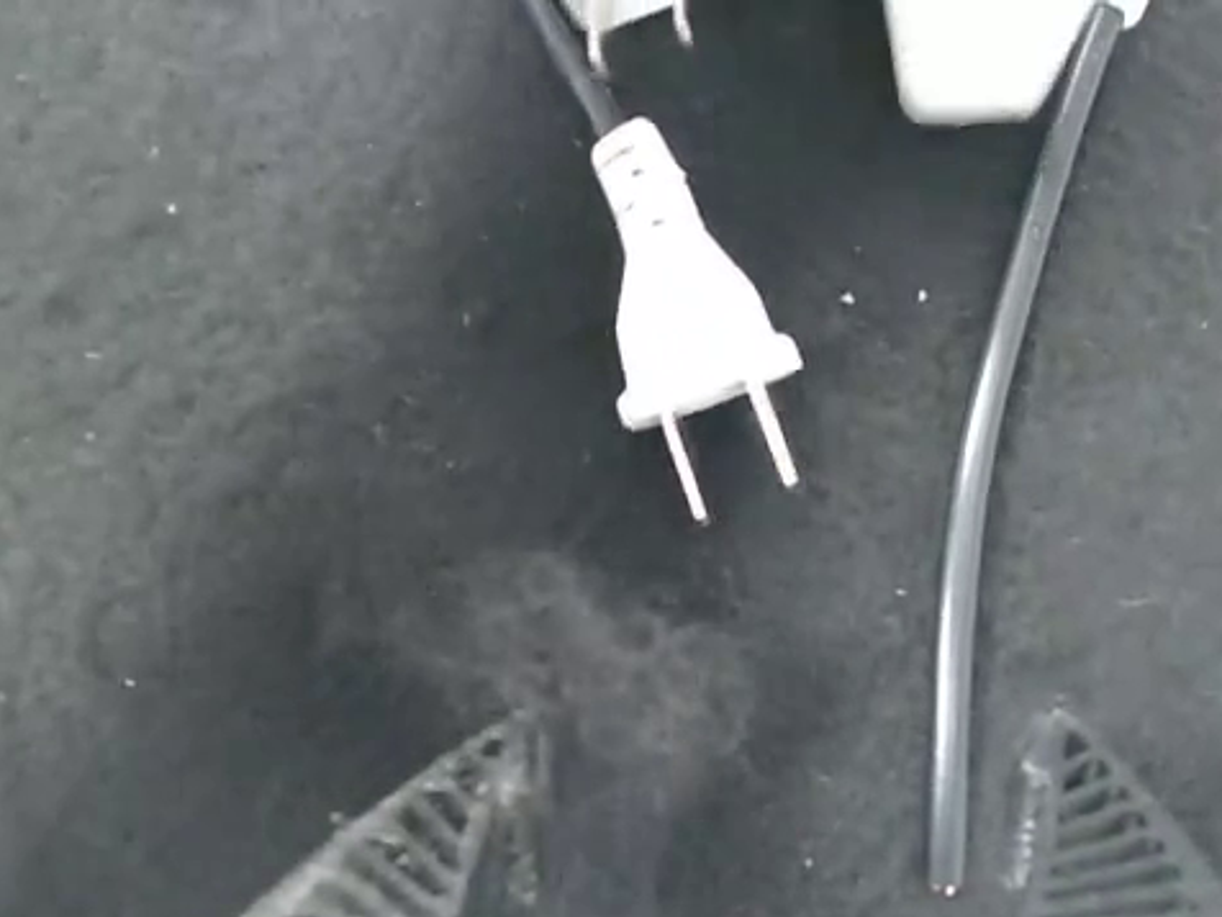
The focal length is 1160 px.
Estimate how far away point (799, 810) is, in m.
0.155
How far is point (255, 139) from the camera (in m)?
0.167
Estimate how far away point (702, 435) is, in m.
0.162
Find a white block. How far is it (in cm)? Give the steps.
Pixel: (981, 52)
Opposite edges: (894, 62), (1064, 62)
Apparent size = 1064 − 894 = 170 px
Physical size ≈ 2.4 cm
Distance from the camera = focal length × physical size ÷ apparent size = 1160 × 2.4 ÷ 170 = 16.4 cm
